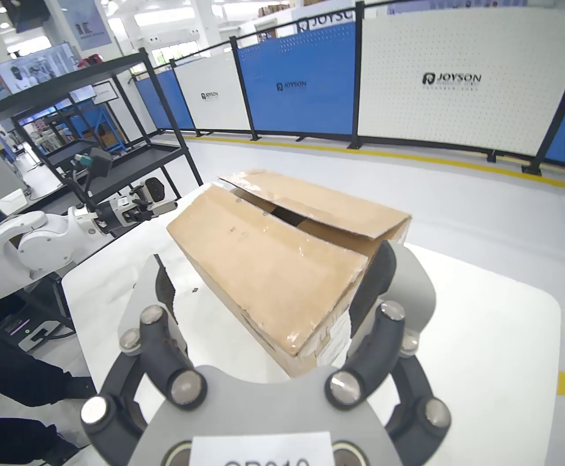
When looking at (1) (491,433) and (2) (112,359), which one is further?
(2) (112,359)

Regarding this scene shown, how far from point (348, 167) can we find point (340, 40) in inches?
44.62

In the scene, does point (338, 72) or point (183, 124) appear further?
point (183, 124)

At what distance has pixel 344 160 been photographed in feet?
7.054

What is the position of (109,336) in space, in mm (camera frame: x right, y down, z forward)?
(-335, 200, 426)

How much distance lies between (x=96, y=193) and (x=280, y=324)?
838mm

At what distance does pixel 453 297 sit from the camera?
355mm

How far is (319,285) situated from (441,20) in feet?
7.475

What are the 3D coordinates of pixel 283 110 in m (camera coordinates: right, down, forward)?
(0.084, -1.529, 2.573)

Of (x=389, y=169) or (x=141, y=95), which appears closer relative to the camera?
(x=389, y=169)

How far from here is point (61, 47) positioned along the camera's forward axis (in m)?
2.408

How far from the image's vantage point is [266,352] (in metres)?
0.350

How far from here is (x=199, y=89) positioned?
9.777 ft

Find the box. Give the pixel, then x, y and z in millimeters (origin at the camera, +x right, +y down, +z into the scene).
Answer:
(264, 246), at (-16, 15, 280)

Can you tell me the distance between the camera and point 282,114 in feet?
8.592

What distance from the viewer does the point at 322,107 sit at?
7.499 feet

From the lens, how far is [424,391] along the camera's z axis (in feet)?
0.231

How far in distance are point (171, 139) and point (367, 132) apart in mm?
2810
